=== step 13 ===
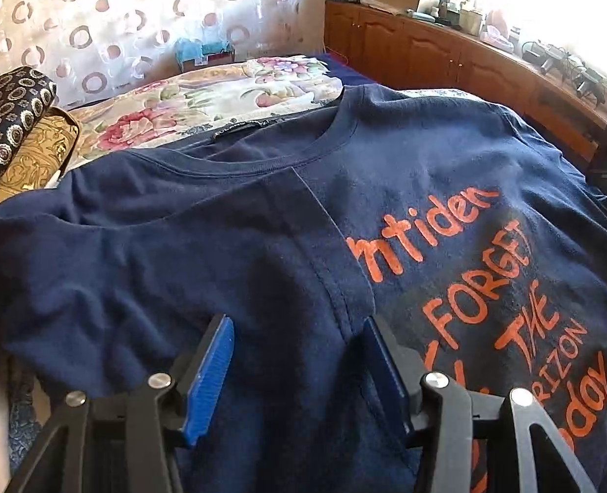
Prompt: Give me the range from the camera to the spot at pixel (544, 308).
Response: Roughly 0.131 meters.

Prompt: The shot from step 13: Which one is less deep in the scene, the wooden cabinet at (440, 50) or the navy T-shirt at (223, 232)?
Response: The navy T-shirt.

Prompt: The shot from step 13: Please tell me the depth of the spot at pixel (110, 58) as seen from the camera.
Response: Roughly 1.234 meters.

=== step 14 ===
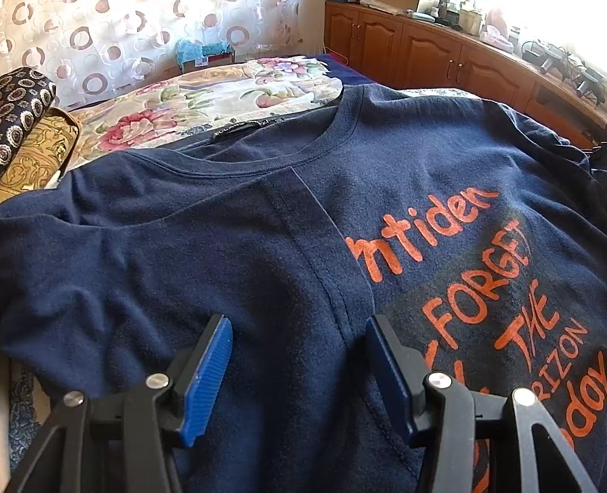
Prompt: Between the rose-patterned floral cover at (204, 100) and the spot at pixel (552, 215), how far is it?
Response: Roughly 0.998 meters.

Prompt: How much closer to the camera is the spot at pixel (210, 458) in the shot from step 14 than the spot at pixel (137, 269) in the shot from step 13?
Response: 0.054 meters.

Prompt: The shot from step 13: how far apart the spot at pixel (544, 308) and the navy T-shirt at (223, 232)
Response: Roughly 0.189 meters.

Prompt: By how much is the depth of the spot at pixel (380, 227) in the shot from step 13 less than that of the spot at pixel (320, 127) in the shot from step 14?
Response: 0.067 meters.

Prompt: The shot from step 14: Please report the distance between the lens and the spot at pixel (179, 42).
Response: Roughly 1.396 meters.

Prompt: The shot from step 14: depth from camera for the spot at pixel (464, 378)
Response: Roughly 0.109 meters.

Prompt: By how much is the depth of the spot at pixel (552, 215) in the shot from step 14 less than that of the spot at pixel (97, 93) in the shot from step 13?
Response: 1.155 meters.

